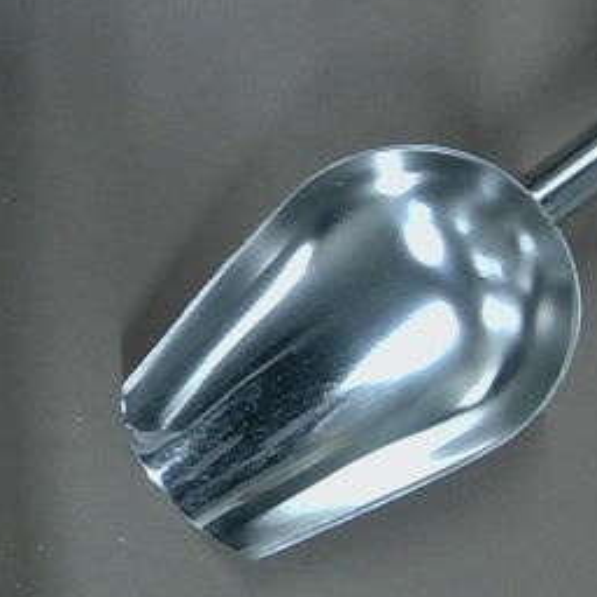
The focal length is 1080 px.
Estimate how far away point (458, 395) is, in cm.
33.4
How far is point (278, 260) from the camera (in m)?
0.331
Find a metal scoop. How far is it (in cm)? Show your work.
Location: (388, 332)
Edge pixels: (437, 146), (557, 386)
Size in the image = sqrt((557 - 437)^2 + (386 - 146)^2) = 268 px
Real size ≈ 7.8 cm
Depth = focal length * real size / size in the image = 1080 * 7.8 / 268 = 31.4 cm
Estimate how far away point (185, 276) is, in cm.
36.1
